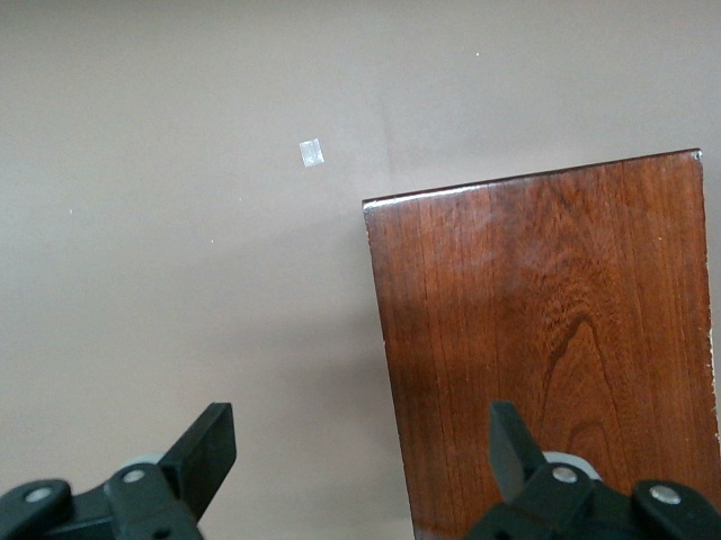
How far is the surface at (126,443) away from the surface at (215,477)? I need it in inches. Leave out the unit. 21.2
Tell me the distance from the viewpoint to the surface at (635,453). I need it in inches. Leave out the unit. 13.9
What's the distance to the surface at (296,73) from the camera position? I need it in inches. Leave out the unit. 20.4
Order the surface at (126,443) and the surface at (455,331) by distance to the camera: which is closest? surface at (455,331)
